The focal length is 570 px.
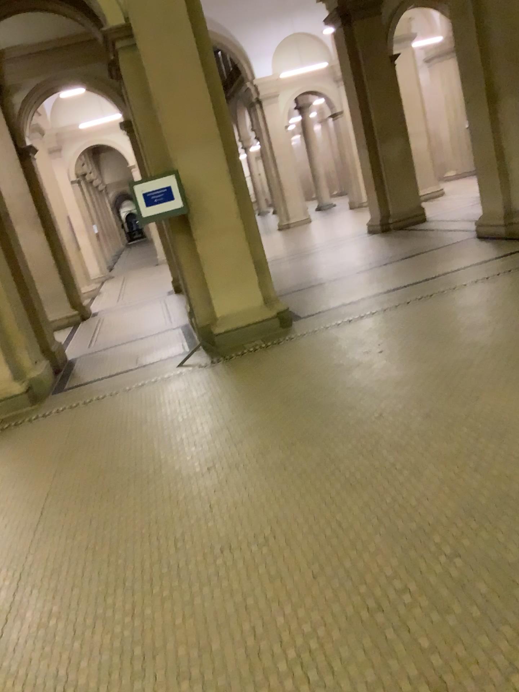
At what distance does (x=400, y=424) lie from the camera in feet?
10.5

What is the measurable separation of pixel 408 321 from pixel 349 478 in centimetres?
251

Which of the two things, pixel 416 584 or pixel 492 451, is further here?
pixel 492 451

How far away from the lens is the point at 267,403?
13.4ft

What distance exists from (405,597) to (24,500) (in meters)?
2.47

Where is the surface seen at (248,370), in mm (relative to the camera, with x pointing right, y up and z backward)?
(-81, -273, -4918)

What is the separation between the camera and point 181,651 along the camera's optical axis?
1972 mm

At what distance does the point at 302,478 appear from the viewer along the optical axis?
290 cm

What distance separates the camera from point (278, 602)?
6.81 feet

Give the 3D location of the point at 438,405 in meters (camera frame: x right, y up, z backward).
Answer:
(1.03, -0.38, -3.30)

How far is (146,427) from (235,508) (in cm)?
161

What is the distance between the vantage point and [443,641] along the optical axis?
1.74 m

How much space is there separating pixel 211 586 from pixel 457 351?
2549 mm

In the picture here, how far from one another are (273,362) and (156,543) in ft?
8.13

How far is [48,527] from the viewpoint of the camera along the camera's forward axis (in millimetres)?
3082

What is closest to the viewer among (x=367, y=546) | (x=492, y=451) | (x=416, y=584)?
(x=416, y=584)

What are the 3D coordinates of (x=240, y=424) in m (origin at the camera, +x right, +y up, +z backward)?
(-0.12, -0.57, -3.81)

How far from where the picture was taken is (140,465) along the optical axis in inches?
141

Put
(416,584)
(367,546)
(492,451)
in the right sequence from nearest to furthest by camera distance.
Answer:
(416,584)
(367,546)
(492,451)

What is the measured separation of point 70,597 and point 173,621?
1.88ft

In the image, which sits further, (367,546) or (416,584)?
(367,546)

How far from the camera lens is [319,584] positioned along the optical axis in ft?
6.95
